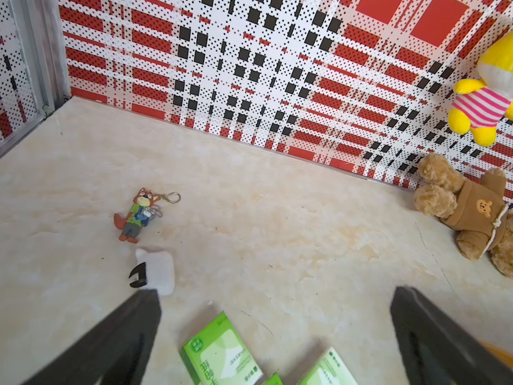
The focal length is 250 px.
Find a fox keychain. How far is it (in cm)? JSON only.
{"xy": [143, 212], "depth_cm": 35.6}
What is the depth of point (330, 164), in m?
0.68
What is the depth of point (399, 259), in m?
0.49
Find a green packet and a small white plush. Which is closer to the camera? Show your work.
Green packet: at (219, 362), depth ≈ 25.8 cm
Small white plush: at (154, 269), depth ≈ 30.1 cm
Comparison: 25.8 < 30.1
Closer to the camera: green packet
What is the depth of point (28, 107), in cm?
46.8
